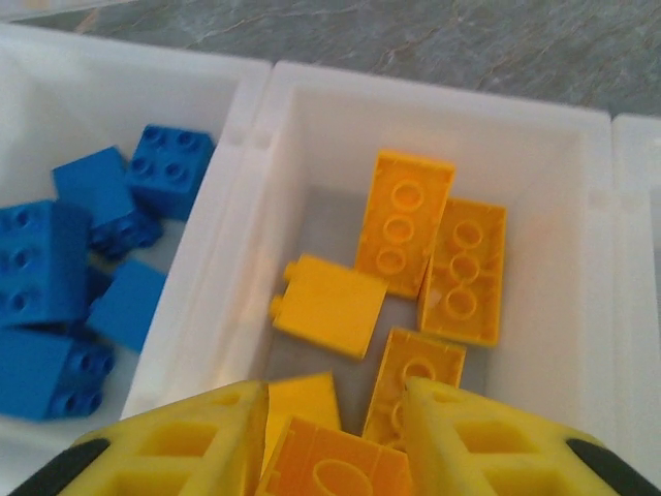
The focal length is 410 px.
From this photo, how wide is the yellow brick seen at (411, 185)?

About 3.1 cm.

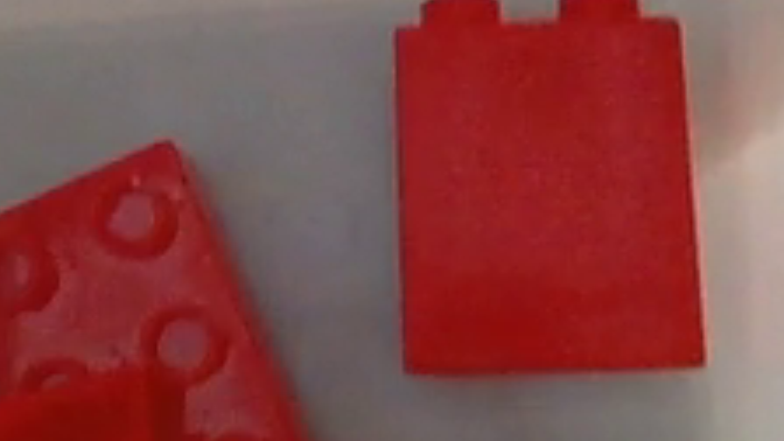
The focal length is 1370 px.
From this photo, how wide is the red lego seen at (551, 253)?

About 3.1 cm.

